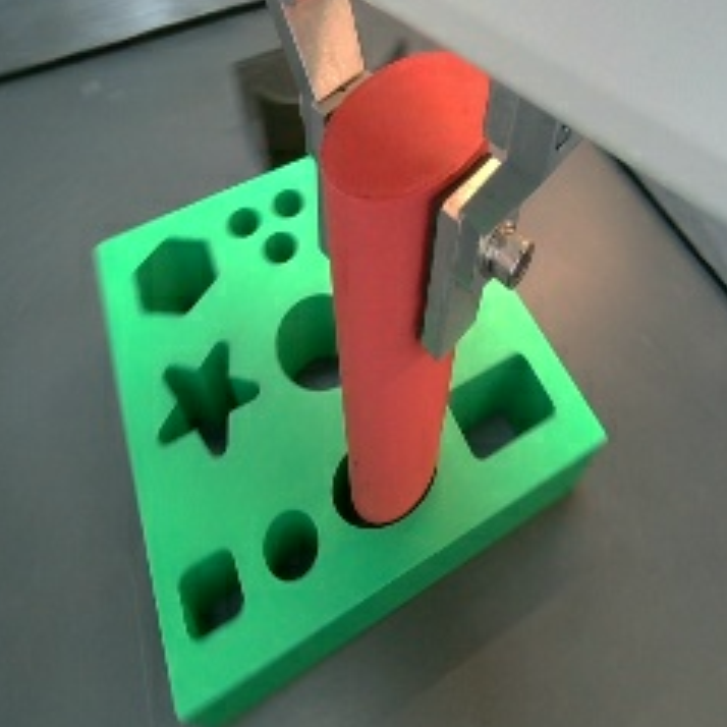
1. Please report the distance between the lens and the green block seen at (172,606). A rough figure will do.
215 mm.
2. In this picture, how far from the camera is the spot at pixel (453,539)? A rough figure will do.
228 mm.
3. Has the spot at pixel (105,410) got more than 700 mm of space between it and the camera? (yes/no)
No.
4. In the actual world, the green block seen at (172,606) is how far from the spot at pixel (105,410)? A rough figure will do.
145 mm.
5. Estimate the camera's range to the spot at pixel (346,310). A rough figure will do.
152 mm.
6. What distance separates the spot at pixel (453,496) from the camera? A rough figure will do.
237 mm.
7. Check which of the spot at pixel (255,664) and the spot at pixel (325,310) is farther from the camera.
The spot at pixel (325,310).
